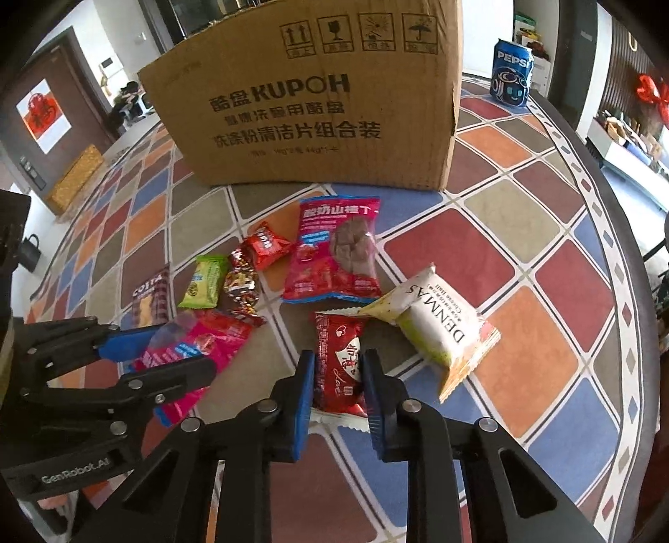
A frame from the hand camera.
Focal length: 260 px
please estimate depth for the point at (x=421, y=82)
No need to be exact.
Answer: Around 10 centimeters.
is the camera less than 10 centimeters away from the point at (x=245, y=443)
Return a boolean.
Answer: true
Tell me how far into the scene the point at (x=391, y=280) sits, measured from the camera. No need to be exact.
Answer: Close to 15 centimeters.
How far is the point at (x=258, y=346) from where the picture was taken? No need to be exact.
Answer: The camera is 14 centimeters from the point at (x=258, y=346).
